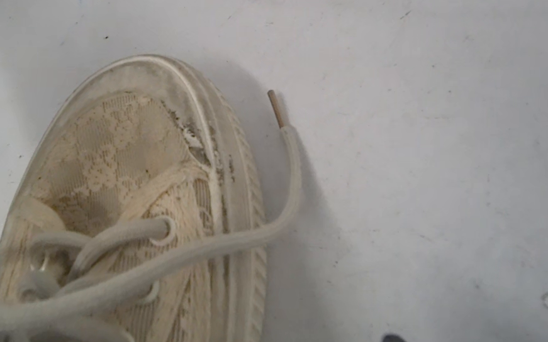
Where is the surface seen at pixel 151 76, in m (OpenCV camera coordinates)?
(-0.047, -0.034, 0.154)

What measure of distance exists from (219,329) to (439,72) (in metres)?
0.133

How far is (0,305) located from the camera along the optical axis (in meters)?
0.079

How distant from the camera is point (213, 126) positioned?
142 mm

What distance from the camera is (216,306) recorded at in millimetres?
114

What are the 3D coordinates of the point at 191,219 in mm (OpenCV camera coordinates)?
(-25, 13, 126)

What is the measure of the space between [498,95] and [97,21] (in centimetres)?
22.7

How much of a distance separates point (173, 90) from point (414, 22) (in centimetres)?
11.7

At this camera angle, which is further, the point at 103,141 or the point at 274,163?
the point at 274,163

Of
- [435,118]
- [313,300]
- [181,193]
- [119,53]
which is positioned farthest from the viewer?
[119,53]

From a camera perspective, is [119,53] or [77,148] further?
[119,53]

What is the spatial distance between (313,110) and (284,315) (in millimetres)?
81

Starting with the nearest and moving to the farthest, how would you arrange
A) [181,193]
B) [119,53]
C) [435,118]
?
[181,193] < [435,118] < [119,53]

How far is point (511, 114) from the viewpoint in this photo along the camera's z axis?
17.4 centimetres

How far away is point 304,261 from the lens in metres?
0.161

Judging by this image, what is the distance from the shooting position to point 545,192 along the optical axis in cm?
15.9

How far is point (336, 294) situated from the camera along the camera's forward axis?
15.5 cm

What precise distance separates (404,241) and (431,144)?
37 millimetres

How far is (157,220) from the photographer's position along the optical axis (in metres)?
0.129

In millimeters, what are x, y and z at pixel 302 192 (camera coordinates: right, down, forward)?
(9, 7, 174)

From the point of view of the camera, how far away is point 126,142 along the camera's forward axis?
14.9cm
